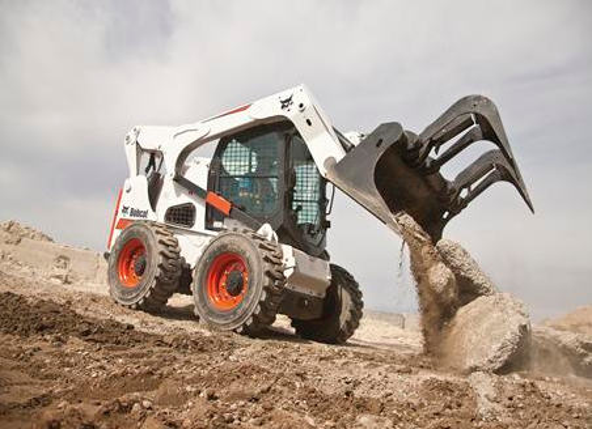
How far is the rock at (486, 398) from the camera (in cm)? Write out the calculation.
Edges: (479, 371), (491, 419)
Real size ≈ 31.6 cm
Size in the image = √((491 - 479)² + (419 - 371)²) = 49 px
Focal length ≈ 600 px
Depth = focal length × real size / size in the image = 600 × 31.6 / 49 = 386.9 cm
